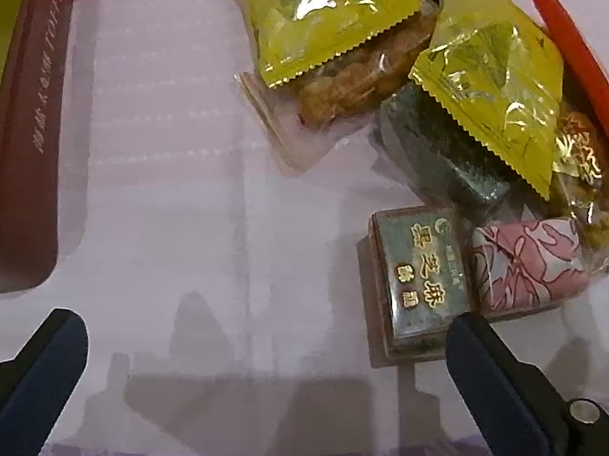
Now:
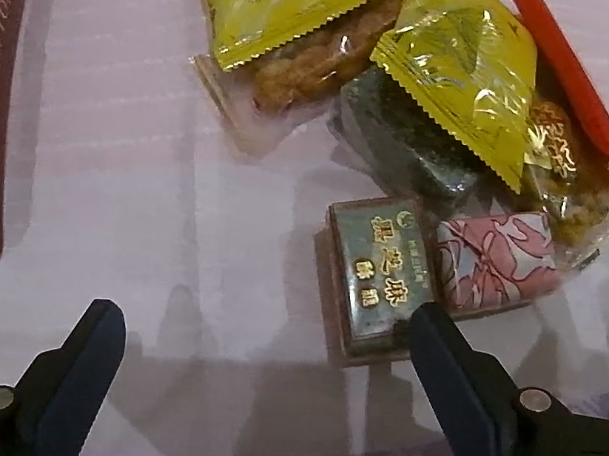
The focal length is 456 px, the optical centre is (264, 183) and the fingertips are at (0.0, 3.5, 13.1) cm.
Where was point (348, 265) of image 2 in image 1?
[390, 269]
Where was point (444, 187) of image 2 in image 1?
[478, 195]
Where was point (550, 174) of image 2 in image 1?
[577, 181]
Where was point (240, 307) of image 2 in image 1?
[288, 311]
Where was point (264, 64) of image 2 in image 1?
[307, 82]
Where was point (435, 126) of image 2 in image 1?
[469, 138]
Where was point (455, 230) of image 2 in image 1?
[488, 236]
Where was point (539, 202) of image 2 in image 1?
[567, 208]
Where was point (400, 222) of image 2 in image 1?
[438, 229]
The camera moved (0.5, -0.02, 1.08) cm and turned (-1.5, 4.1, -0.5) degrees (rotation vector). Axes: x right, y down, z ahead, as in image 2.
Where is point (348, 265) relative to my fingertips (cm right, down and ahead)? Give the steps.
In image 1: (390, 269)
Lens distortion: small
With the camera's turn undone = (390, 269) rotated by (1.5, -4.1, 0.5) degrees = (354, 256)
Shift in y = 256 - 265 = -9 px, too small to triangulate
Depth by eye: about 13.4 cm
Right of the camera = (x - centre x) * depth / focal length = (348 - 264) * 13.4 / 456 = 2.5 cm
Down from the camera = (y - centre y) * depth / focal length = (265 - 183) * 13.4 / 456 = 2.4 cm
Offset = (right, down, depth) - fingertips = (2.5, 2.4, 13.4) - (0.0, 3.5, 13.1) = (2.5, -1.1, 0.3) cm
Between the fingers? maybe
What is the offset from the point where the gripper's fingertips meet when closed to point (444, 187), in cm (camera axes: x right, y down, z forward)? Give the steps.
In image 1: (478, 195)
Lens distortion: too large to triangulate
Depth by eye: about 14.2 cm
Right of the camera: about 5.9 cm
Down from the camera: about 0.1 cm
Offset = (right, down, depth) - fingertips = (5.9, 0.1, 14.2) - (0.0, 3.5, 13.1) = (5.9, -3.4, 1.1) cm
Between the fingers? no
